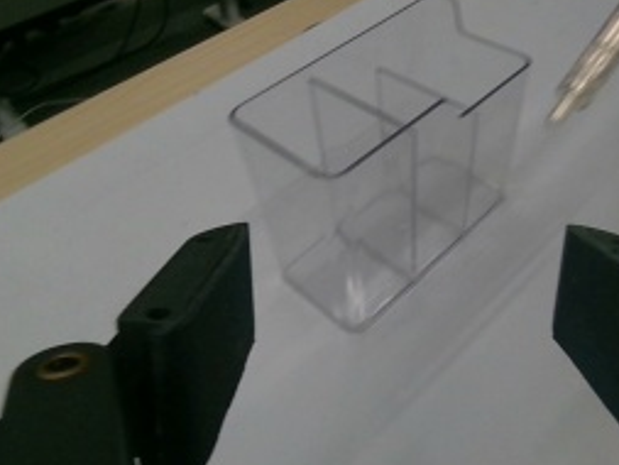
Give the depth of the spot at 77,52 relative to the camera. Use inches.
approx. 73.5 in
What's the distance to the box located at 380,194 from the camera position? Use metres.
approx. 0.204 m
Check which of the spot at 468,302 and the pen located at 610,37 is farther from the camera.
the spot at 468,302
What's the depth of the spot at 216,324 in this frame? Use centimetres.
approx. 8.5 cm
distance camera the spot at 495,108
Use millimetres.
approx. 234 mm
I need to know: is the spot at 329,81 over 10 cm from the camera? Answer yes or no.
yes
